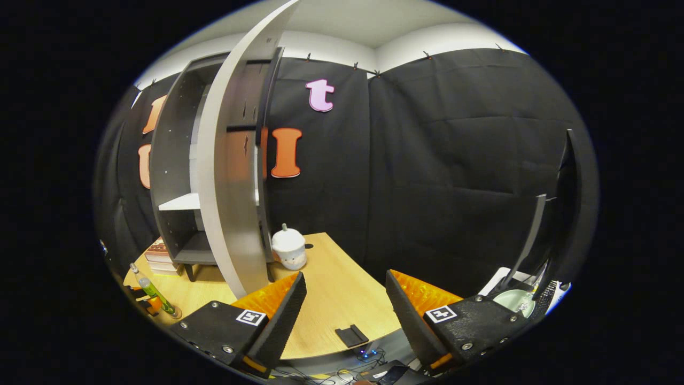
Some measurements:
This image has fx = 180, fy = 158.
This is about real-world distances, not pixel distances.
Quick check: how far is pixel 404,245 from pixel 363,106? about 111.8 cm
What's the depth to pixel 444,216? about 69.3 cm
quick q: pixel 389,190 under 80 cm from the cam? nope
